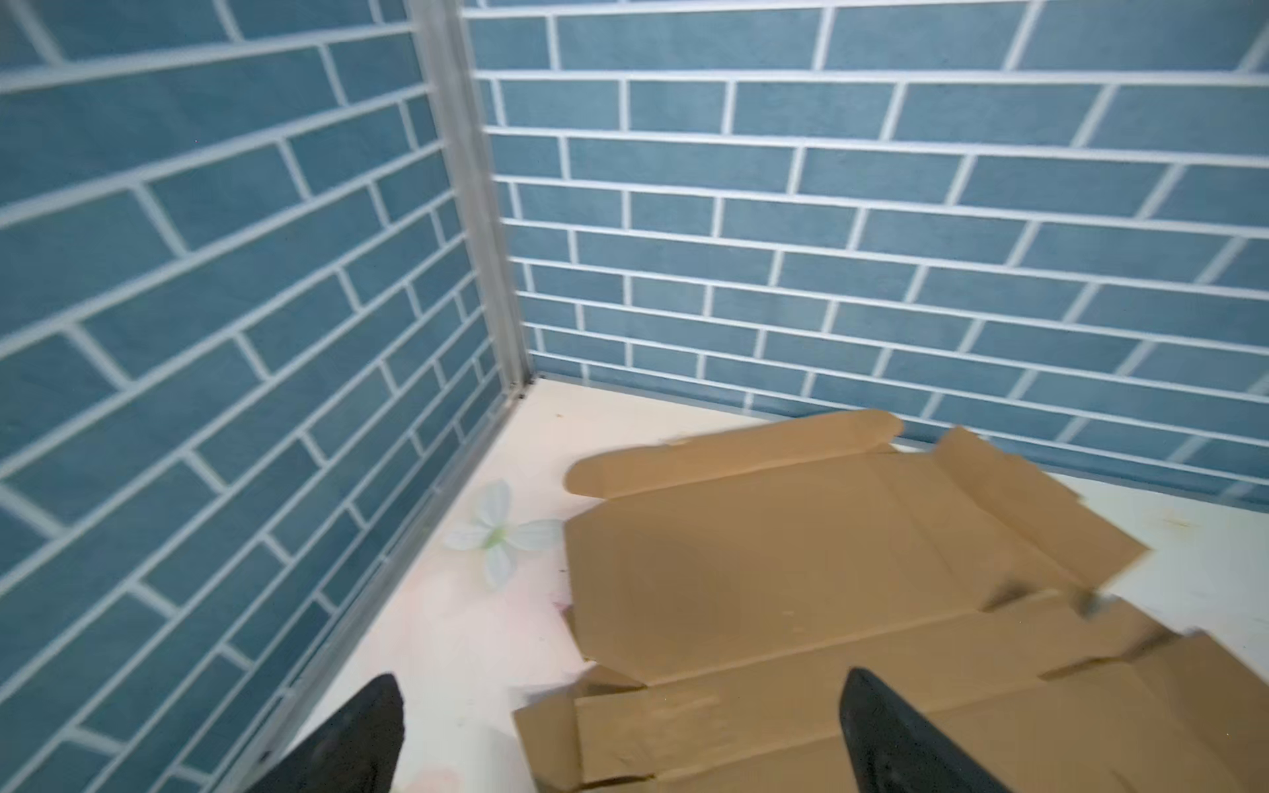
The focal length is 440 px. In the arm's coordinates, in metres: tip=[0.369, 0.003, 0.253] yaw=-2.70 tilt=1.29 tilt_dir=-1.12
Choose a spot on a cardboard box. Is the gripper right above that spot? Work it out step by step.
Cardboard box: pixel (782, 554)
Going straight down, the gripper lands: below the picture
Error right in the picture ≈ 0.144 m
Error up in the picture ≈ 0.184 m
Picture right, in the arm's axes = (cos(yaw), sin(yaw)) = (cos(-2.70), sin(-2.70)) = (-0.904, -0.427)
Picture up, in the arm's axes = (-sin(yaw), cos(yaw)) = (0.427, -0.904)
Move = error right × picture right + error up × picture up = 0.144 × (-0.904, -0.427) + 0.184 × (0.427, -0.904) = (-0.052, -0.228) m
New position = tip + move = (0.369, 0.003) + (-0.052, -0.228) = (0.317, -0.225) m
Distance to move = √((-0.052)² + (-0.228)²) = 0.234 m
Lined up (within 0.02 m)? 0.234 ≥ 0.02, so no
